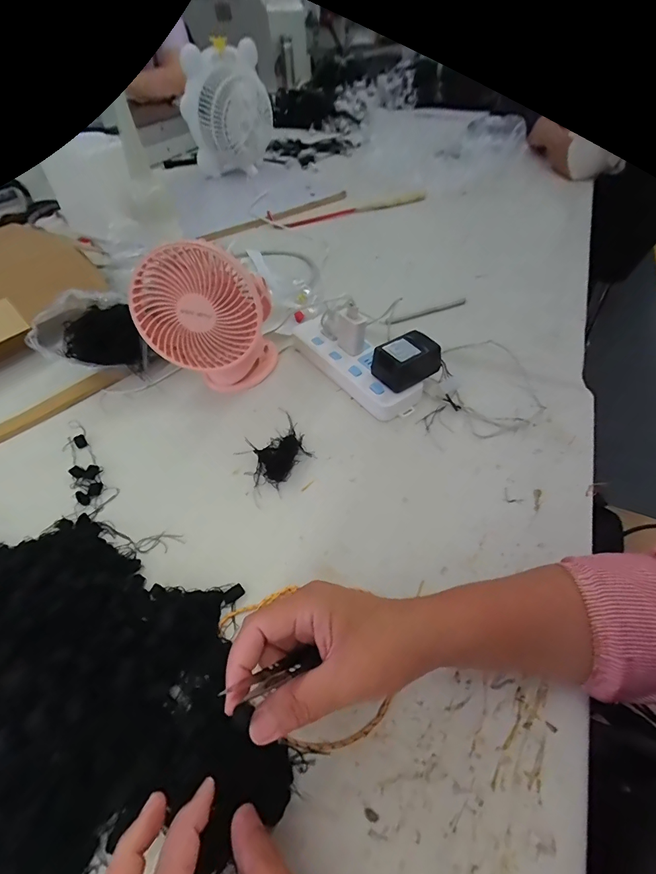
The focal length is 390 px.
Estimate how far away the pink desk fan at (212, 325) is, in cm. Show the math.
Endpoints: (210, 242), (210, 387)
Real size ≈ 18.0 cm
Size in pixels = 387 − 242 = 145 px
Depth = focal length × real size ÷ size in pixels = 390 × 18.0 ÷ 145 = 48.4 cm
